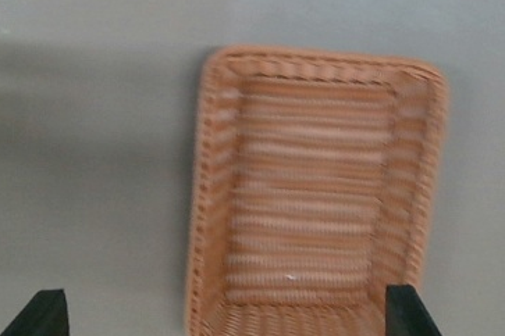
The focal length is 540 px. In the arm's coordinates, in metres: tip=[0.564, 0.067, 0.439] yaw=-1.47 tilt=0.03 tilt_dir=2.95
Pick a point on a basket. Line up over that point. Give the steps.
Basket: pixel (315, 60)
Going straight down, the gripper lands at: (253, 98)
Gap right in the image ≈ 0.063 m
Gap up in the image ≈ 0.045 m
Image right, in the arm's axes = (cos(yaw), sin(yaw)) = (cos(-1.47), sin(-1.47)) = (0.101, -0.995)
Image up, in the arm's axes = (-sin(yaw), cos(yaw)) = (0.995, 0.101)
Move = gap right · image right + gap up · image up = 0.063 · (0.101, -0.995) + 0.045 · (0.995, 0.101) = (0.051, -0.058) m
New position = tip + move = (0.564, 0.067) + (0.051, -0.058) = (0.615, 0.009) m
Distance to move = √(0.051² + (-0.058)²) = 0.077 m
Lined up already (within 0.02 m)? 0.077 ≥ 0.02, so no
